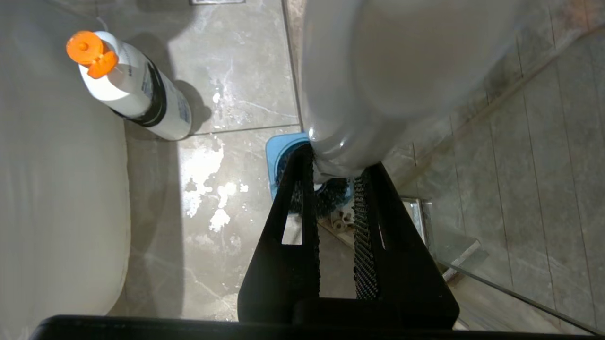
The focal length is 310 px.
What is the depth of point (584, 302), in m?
0.585
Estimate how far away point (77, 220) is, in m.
0.388
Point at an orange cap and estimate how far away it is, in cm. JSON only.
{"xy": [86, 48], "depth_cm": 27.5}
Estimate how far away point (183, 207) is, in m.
0.530
